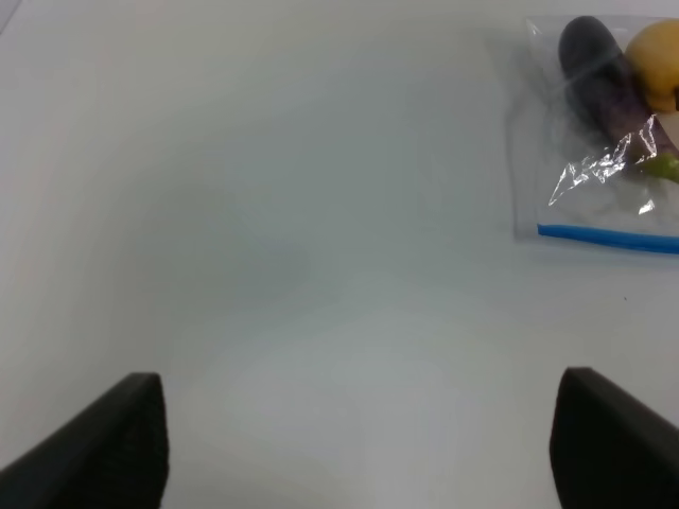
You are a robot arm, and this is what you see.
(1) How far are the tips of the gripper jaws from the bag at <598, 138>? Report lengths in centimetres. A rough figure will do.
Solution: 44 cm
